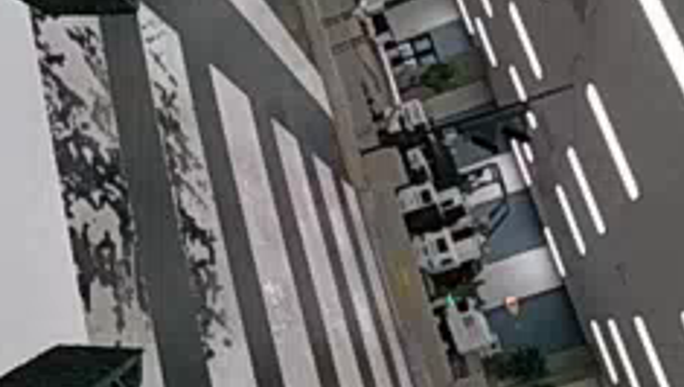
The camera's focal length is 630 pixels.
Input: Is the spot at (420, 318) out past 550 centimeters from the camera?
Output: yes
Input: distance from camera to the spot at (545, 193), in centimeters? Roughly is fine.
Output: 1237 centimeters
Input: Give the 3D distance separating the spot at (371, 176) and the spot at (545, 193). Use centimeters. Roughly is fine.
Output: 652 centimeters
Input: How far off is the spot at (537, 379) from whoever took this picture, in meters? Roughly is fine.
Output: 14.18 meters
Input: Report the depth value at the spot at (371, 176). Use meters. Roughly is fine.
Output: 7.02 meters
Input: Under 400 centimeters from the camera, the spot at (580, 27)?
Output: no
